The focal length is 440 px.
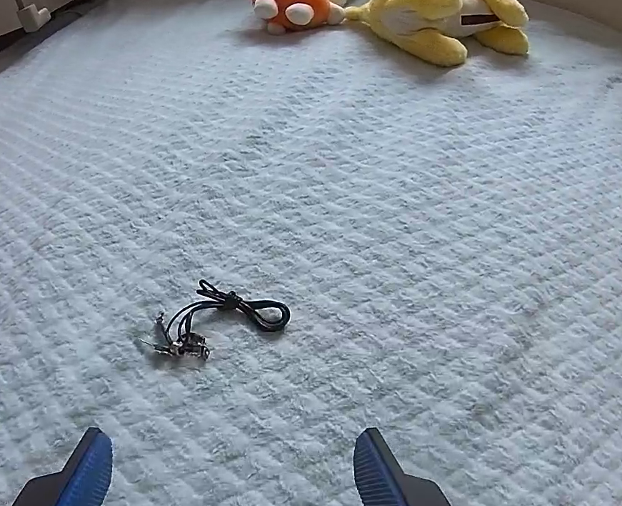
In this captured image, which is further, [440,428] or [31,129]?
[31,129]

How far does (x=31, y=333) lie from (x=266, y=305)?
161mm

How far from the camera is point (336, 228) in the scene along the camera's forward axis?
1.018 ft

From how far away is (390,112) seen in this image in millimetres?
426

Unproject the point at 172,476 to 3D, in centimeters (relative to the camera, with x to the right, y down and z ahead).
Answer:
(-6.7, 11.1, 19.1)

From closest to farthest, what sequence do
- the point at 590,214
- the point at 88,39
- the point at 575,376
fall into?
the point at 575,376 → the point at 590,214 → the point at 88,39

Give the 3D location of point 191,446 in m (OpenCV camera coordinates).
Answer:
(-0.060, 0.098, 0.203)

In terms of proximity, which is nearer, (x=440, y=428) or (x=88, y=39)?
(x=440, y=428)

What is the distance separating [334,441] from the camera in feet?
0.679

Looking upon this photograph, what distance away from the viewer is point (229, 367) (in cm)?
23.5

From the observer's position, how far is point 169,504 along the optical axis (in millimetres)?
181

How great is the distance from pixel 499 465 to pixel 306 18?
1.886 feet

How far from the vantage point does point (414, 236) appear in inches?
12.05

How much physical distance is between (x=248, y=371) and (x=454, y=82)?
1.363 ft

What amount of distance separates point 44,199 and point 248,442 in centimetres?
29.7

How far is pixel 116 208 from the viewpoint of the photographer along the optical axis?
1.084 ft

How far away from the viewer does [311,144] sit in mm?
380

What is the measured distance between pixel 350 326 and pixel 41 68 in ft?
2.398

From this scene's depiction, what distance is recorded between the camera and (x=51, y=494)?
70 mm

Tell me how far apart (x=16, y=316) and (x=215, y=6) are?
28.01 inches

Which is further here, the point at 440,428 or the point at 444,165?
the point at 444,165

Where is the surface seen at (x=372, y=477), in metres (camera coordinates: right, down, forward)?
(0.017, 0.053, 0.097)

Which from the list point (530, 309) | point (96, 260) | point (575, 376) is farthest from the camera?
point (96, 260)
